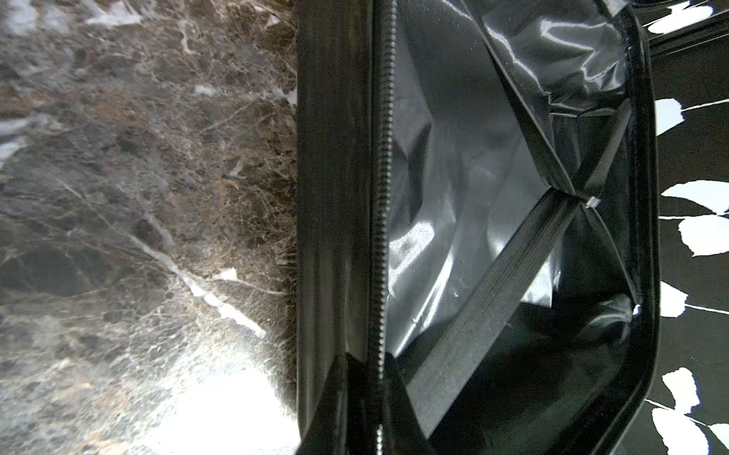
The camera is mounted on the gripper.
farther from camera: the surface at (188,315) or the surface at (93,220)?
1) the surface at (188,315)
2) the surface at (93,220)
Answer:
1) the surface at (188,315)
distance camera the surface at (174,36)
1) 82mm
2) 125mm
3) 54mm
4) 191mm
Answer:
2) 125mm
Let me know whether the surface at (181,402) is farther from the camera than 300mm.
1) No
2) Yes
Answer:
1) No
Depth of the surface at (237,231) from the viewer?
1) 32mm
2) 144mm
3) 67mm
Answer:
2) 144mm
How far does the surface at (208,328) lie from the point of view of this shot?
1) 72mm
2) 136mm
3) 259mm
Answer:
2) 136mm
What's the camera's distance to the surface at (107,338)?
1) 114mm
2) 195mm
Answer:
1) 114mm
